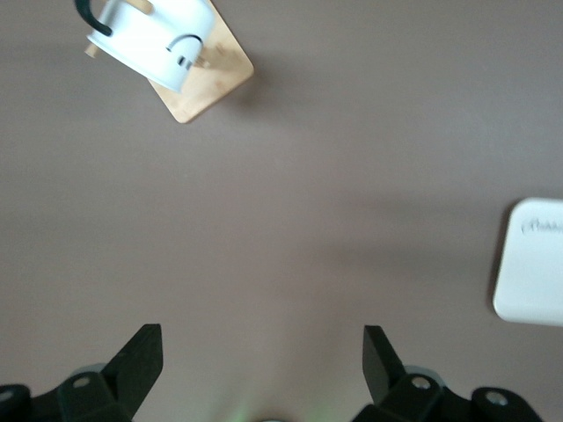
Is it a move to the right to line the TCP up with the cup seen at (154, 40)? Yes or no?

No.

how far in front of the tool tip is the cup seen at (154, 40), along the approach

About 0.157 metres.

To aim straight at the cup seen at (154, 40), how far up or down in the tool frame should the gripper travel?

0.206 metres up.

